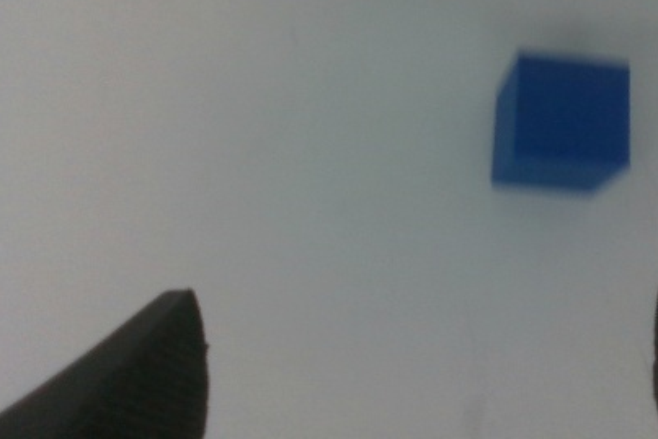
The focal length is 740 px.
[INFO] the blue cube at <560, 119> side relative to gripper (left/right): right
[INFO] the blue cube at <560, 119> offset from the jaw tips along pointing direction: 0.191 metres
